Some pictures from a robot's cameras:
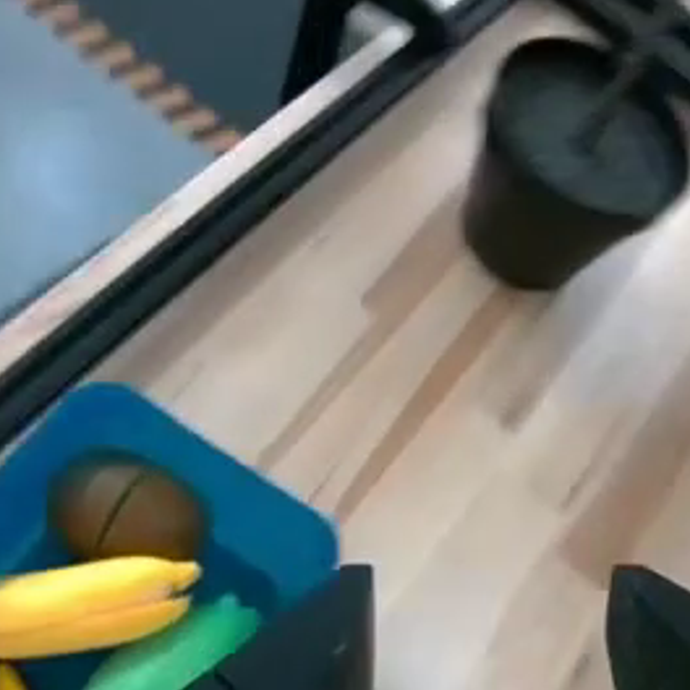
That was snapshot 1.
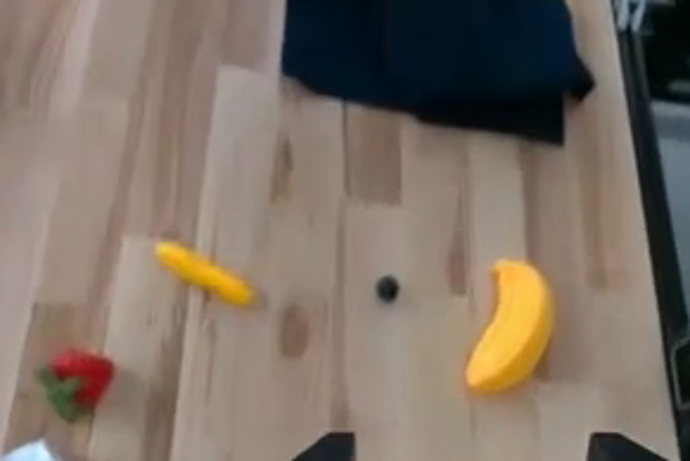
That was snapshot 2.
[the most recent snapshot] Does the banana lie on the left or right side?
Right

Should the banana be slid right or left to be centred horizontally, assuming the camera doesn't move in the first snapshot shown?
Right

